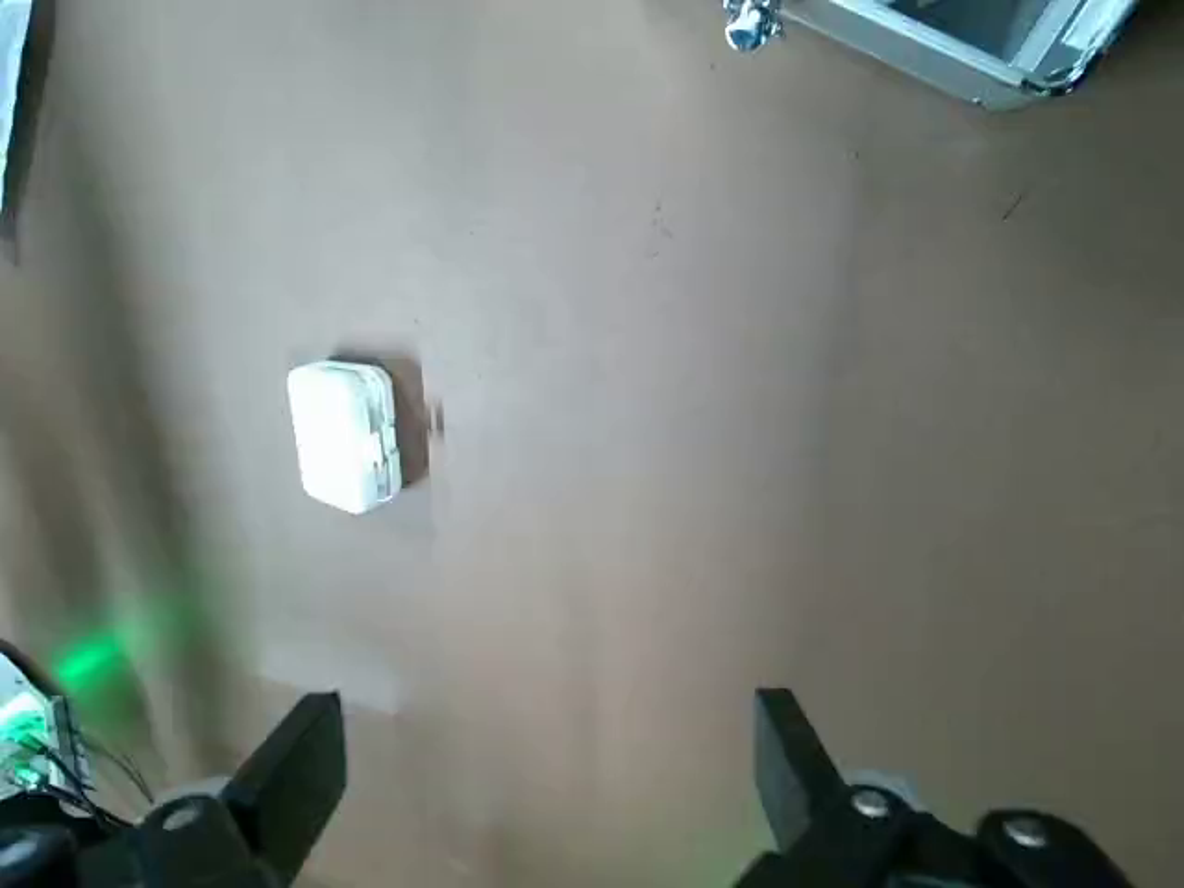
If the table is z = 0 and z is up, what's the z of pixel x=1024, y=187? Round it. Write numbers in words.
Zero centimetres.

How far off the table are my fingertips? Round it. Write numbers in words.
Thirty-three centimetres.

